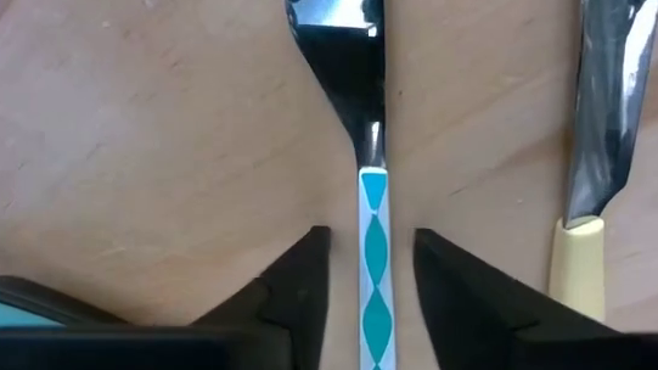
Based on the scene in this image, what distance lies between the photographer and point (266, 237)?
0.111 m

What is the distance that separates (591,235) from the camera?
9.8 centimetres

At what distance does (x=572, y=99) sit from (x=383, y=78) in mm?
43

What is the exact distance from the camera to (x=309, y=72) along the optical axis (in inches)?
3.31

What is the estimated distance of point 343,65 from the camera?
0.080 metres

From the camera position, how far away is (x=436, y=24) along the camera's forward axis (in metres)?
0.080

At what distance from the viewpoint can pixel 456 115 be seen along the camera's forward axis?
0.294ft

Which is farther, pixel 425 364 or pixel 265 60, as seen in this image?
pixel 425 364

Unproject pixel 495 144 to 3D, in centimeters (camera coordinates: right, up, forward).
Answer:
(4.0, 1.0, 9.3)

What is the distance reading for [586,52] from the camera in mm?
80

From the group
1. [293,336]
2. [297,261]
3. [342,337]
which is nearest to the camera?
[293,336]

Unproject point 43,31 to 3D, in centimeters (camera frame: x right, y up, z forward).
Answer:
(-6.4, 3.4, 8.7)

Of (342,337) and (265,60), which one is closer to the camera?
(265,60)

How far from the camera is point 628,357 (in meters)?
0.037

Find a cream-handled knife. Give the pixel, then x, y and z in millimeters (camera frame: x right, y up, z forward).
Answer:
(599, 139), at (60, 10, 87)

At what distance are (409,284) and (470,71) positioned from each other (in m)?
0.063
